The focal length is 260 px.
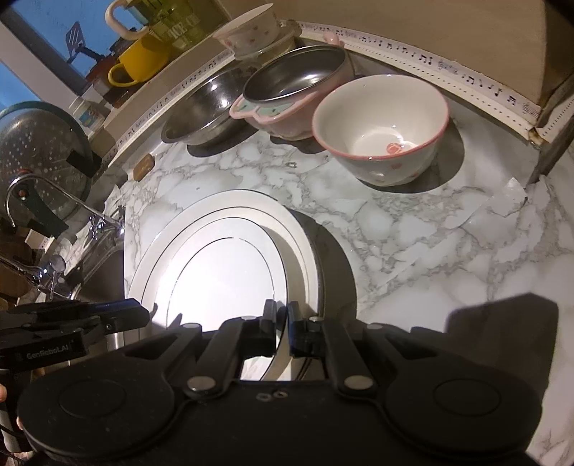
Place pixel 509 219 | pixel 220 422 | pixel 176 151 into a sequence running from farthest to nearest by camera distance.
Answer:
pixel 176 151 → pixel 509 219 → pixel 220 422

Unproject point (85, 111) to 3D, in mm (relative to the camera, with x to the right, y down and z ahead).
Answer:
(-413, -276, 399)

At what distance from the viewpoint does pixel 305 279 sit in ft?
0.509

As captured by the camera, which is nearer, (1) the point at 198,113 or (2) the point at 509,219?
(2) the point at 509,219

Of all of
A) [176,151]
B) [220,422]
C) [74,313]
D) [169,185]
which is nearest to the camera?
[220,422]

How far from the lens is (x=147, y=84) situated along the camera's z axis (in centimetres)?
39.2

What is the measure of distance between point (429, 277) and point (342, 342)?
123 millimetres

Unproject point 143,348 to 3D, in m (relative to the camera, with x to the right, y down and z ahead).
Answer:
(-0.043, 0.033, 0.070)

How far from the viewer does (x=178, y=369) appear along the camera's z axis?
0.065 meters

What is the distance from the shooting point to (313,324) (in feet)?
0.331

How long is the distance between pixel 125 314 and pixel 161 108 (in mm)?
422

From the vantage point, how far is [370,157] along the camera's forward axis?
0.163 metres

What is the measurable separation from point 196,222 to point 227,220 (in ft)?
0.120

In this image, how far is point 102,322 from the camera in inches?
6.40

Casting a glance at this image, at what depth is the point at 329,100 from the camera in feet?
0.701

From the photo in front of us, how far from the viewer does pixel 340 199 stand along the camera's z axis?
0.752ft

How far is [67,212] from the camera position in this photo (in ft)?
1.512

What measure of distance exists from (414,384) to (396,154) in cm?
14.4

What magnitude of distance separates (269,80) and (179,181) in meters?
0.198

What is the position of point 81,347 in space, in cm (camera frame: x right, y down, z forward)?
(-13.2, 7.0, 12.9)

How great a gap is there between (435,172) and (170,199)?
0.337 m

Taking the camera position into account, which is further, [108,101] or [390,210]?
[108,101]

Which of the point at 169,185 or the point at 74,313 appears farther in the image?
the point at 169,185
